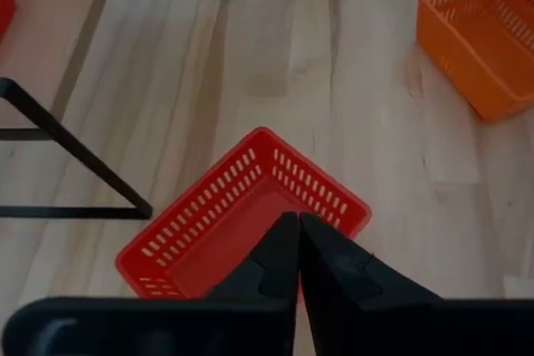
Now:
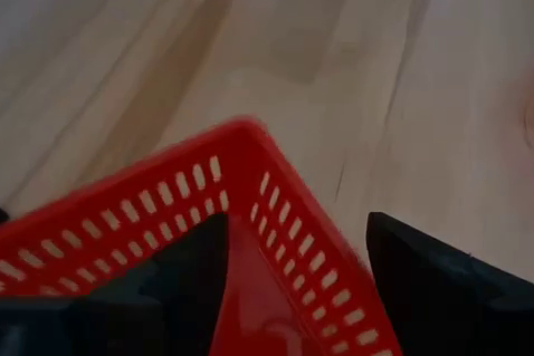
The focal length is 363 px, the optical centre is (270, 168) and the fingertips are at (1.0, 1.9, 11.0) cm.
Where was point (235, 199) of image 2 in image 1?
[263, 167]
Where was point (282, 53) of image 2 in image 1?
[262, 81]
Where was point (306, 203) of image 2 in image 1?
[299, 157]
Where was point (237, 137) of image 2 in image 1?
[259, 137]
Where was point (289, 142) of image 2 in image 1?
[281, 130]
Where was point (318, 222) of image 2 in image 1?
[311, 167]
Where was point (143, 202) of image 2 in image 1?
[220, 182]
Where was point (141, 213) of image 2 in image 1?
[220, 187]
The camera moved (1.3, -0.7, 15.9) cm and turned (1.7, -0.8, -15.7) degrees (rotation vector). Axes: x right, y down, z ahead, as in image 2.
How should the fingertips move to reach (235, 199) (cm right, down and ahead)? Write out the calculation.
Match in image 1: (263, 167)
Lens distortion: small
Without the rotation = (263, 167) rotated by (-1.7, 0.8, 15.7) degrees = (267, 176)
Parallax in x = 267 − 235 = 32 px
Pixels from centre = 267 − 270 = -3 px
Depth = (focal length × move right − pixels from centre × move ahead) / parallax = (363 × 1.3 − (-3) × 15.9) / 32 = (471.9 − (-47.7)) / 32 = 519.6 / 32 = 16.2 cm
Right of the camera = (x − centre x) × depth / focal length = (235 − 270) × 16.2 / 363 = -1.6 cm
Down from the camera = (y − centre y) × depth / focal length = (199 − 168) × 16.2 / 363 = 1.4 cm
Offset = (right, down, depth) − fingertips = (-1.6, 1.4, 16.2) − (1.0, 1.9, 11.0) = (-2.6, -0.5, 5.2) cm
Would the fingertips close on that exact spot? no
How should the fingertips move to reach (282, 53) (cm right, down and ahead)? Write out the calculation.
Match in image 1: (262, 81)
Lens distortion: small
Without the rotation = (262, 81) rotated by (-1.7, 0.8, 15.7) degrees = (289, 94)
Parallax in y = 94 − 53 = 41 px
Pixels from centre = 94 − 168 = -74 px
Depth = (focal length × move down − pixels from centre × move ahead) / parallax = (363 × (-0.7) − (-74) × 15.9) / 41 = (-254.1 − (-1176.6)) / 41 = 922.5 / 41 = 22.5 cm
Right of the camera = (x − centre x) × depth / focal length = (282 − 270) × 22.5 / 363 = 0.7 cm
Down from the camera = (y − centre y) × depth / focal length = (53 − 168) × 22.5 / 363 = -7.1 cm
Offset = (right, down, depth) − fingertips = (0.7, -7.1, 22.5) − (1.0, 1.9, 11.0) = (-0.3, -9.0, 11.5) cm
Would the fingertips close on that exact spot? no
